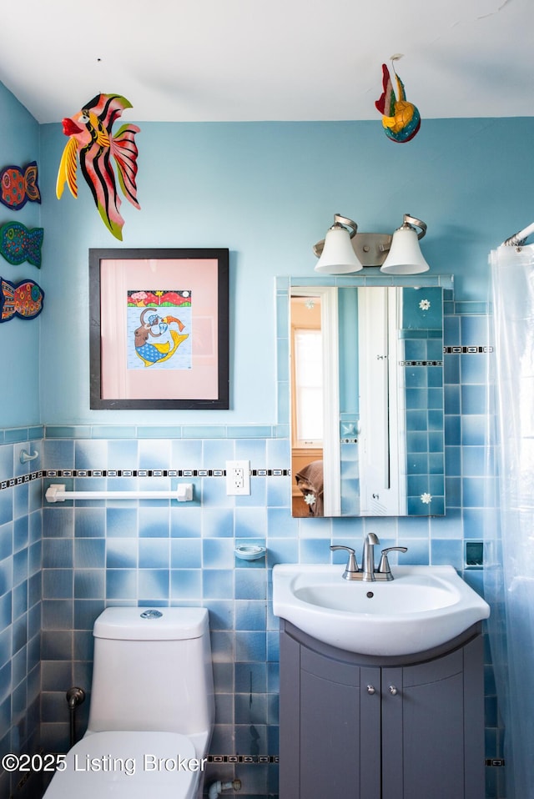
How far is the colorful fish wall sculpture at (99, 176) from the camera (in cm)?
142.6
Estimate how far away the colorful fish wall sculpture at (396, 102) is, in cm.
147.6
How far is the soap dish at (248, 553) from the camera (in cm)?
176.7
